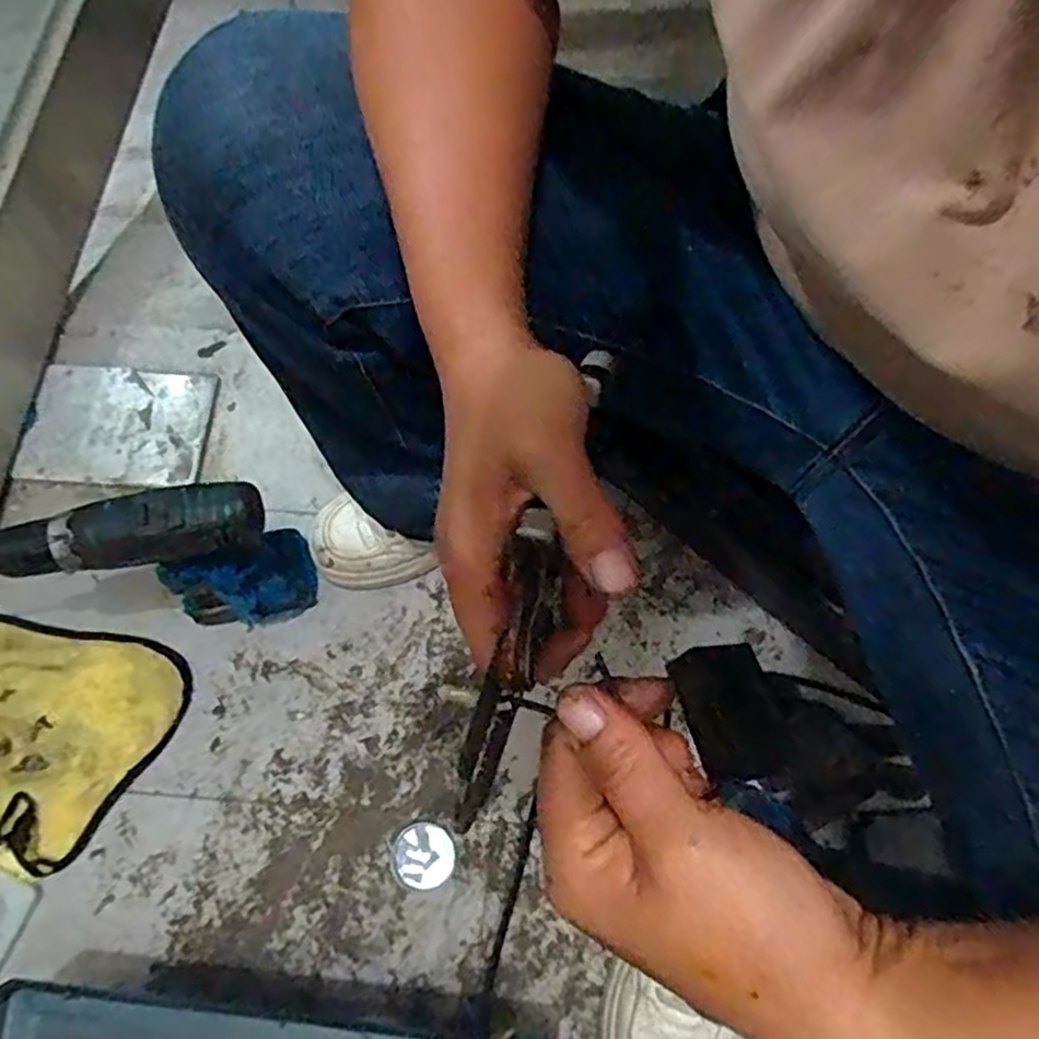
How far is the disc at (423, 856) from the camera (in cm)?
65.4
